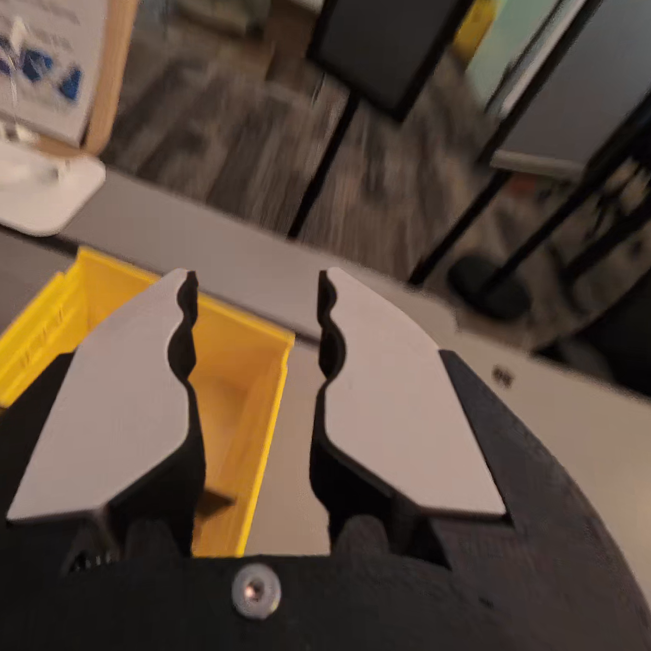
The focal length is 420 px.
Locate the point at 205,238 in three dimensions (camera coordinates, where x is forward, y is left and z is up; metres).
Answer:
(0.561, 0.173, 0.123)

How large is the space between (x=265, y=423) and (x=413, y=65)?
0.689 m

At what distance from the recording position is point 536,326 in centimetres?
208.8

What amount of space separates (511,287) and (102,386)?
2.154 metres

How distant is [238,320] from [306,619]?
1.116 feet

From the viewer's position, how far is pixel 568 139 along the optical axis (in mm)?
714

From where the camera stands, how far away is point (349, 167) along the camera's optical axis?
2.314 meters

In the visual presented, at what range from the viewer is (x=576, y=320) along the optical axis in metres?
2.248

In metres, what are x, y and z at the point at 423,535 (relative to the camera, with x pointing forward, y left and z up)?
(0.068, -0.013, -0.031)

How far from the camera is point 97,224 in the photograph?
0.493m

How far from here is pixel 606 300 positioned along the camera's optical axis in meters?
2.503

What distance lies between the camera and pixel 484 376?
2.229 feet

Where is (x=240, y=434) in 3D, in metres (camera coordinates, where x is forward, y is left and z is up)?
(0.404, 0.087, -0.103)

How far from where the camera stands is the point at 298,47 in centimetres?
298.3

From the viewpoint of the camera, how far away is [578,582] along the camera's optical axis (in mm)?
63
